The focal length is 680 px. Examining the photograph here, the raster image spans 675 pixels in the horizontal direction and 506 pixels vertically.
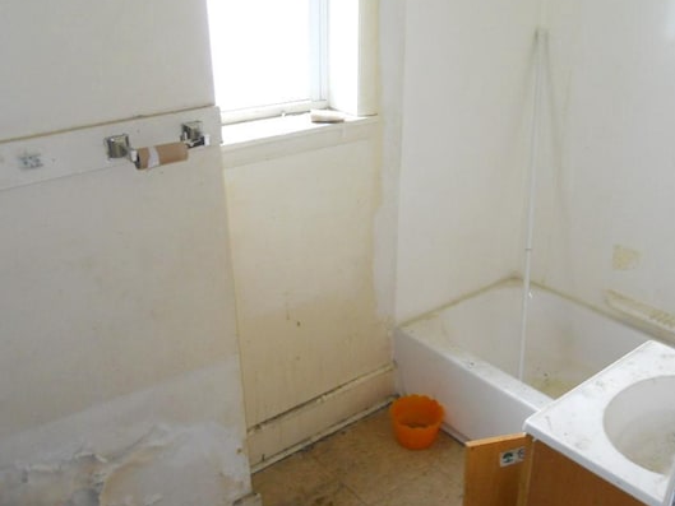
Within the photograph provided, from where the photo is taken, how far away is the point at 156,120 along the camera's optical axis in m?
1.44

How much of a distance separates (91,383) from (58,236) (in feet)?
1.16

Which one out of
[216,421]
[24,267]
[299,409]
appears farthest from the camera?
[299,409]

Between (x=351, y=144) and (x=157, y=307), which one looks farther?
(x=351, y=144)

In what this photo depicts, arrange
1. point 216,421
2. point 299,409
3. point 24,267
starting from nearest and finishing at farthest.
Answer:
point 24,267, point 216,421, point 299,409

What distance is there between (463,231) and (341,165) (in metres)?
0.65

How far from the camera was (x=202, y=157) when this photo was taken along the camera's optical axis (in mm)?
1529

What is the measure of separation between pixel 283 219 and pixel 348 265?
12.8 inches

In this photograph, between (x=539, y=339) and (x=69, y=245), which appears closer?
(x=69, y=245)

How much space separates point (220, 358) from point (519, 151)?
1.44 metres

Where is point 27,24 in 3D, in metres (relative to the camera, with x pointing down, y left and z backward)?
(-0.41, 0.55, -1.25)

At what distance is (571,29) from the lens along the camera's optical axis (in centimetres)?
234

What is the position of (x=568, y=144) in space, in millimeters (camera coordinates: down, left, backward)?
(-391, -834, -2459)

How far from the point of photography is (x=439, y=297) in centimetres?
255

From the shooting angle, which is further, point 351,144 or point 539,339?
point 539,339

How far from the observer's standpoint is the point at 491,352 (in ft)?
8.62

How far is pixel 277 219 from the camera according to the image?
199cm

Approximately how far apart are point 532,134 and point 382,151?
26.9 inches

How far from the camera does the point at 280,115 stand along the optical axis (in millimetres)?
2061

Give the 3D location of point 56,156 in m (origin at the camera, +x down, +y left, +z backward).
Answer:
(-0.19, 0.54, -1.33)

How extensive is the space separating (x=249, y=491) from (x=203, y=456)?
23 centimetres

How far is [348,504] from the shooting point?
211cm

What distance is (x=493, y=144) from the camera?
8.06ft
